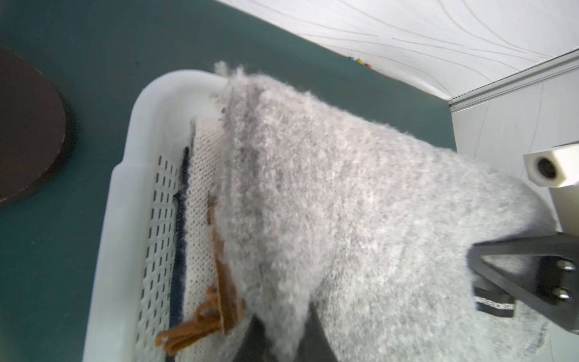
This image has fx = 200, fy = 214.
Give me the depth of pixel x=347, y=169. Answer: 99 millimetres
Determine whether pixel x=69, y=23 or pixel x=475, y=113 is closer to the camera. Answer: Pixel x=69, y=23
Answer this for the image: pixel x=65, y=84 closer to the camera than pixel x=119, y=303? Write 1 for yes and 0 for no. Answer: 0
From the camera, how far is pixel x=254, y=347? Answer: 59 millimetres
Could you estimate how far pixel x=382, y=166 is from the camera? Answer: 112 millimetres
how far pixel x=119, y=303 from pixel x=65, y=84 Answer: 188 millimetres
